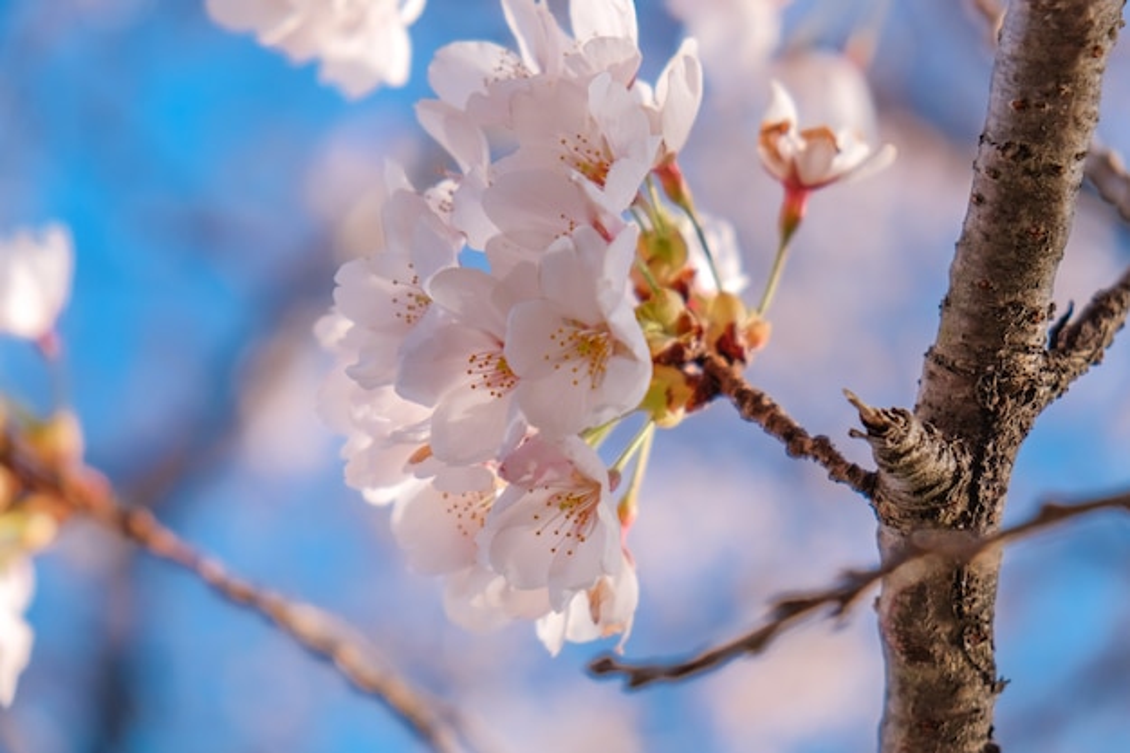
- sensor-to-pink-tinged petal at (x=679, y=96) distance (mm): 279
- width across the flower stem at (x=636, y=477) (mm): 2
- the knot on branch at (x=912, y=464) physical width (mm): 13
